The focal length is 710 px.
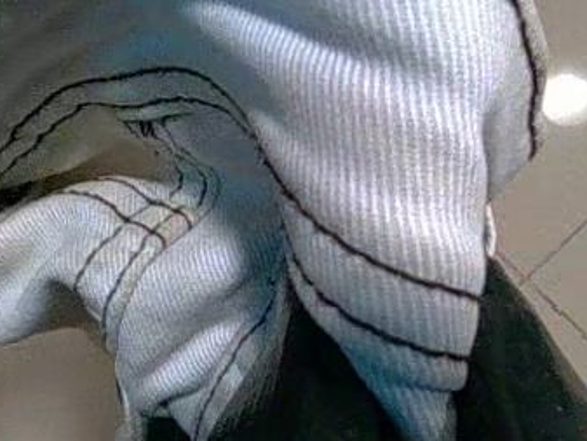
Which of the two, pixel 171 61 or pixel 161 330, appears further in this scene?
pixel 161 330

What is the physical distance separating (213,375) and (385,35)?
0.062m

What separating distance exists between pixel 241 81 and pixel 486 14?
2.4cm

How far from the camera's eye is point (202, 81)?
0.078m

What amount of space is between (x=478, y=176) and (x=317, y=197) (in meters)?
0.014

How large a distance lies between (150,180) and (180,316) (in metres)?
0.021

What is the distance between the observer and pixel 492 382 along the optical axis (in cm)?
6.0

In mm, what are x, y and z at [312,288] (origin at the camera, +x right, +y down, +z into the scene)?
(2, 6, 63)

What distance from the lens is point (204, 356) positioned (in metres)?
0.103

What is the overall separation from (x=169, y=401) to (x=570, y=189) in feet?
2.573

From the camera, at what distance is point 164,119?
9.5cm

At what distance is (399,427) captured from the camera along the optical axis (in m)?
0.062

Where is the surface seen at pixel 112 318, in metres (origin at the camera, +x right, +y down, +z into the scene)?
(-0.027, 0.014, 0.105)

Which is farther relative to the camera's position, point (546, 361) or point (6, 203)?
point (6, 203)

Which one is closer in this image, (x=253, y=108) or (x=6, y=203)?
(x=253, y=108)

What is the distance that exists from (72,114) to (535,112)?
62 millimetres

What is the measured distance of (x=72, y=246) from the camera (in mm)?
108

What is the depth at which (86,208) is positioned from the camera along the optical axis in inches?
4.27

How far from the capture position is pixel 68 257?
0.354ft

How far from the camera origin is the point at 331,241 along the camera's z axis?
0.197 ft

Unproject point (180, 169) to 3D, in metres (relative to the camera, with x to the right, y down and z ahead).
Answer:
(-0.017, -0.007, 0.105)
